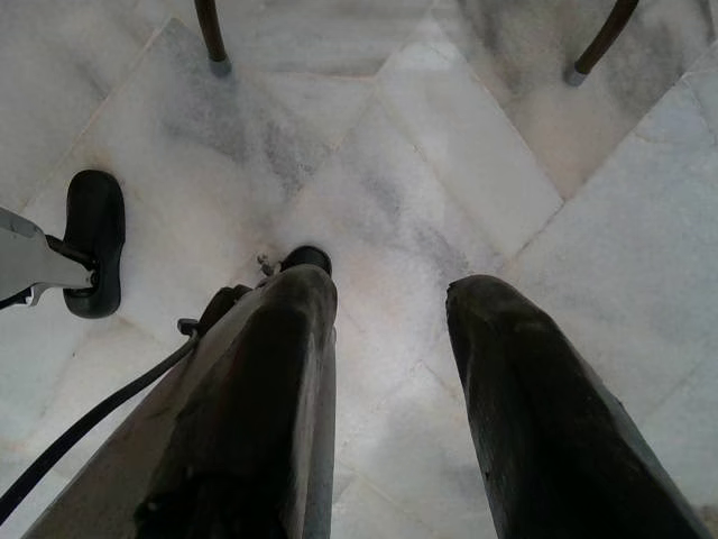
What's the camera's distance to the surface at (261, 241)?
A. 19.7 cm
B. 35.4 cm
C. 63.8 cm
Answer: C
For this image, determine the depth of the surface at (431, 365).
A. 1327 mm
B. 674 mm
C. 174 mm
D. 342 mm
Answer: B
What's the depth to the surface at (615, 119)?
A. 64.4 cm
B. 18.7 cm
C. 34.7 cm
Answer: A
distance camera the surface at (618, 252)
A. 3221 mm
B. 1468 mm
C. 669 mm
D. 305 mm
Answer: C
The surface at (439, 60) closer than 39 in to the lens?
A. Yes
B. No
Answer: A
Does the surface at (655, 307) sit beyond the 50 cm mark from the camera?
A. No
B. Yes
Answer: B
